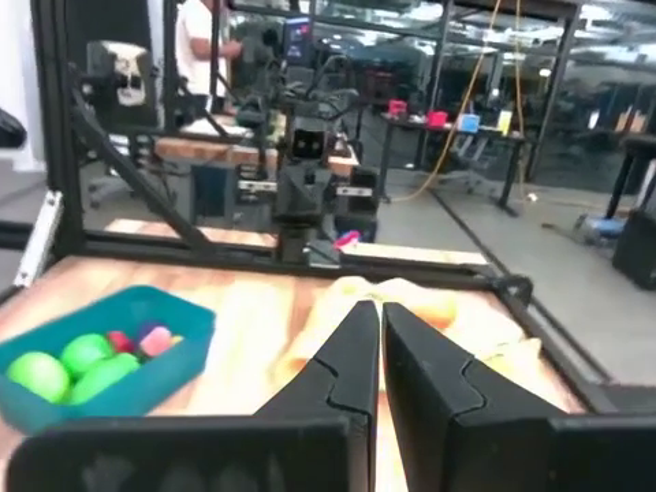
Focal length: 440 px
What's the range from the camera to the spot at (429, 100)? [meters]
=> It's roughly 4.581 meters from the lens.
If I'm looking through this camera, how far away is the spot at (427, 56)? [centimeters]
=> Its depth is about 450.4 centimeters.
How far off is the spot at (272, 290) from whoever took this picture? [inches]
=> 27.7 inches or so.
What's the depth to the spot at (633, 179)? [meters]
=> The depth is 4.193 meters.
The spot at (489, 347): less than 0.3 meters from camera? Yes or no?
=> no
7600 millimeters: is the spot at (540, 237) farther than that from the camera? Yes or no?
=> no
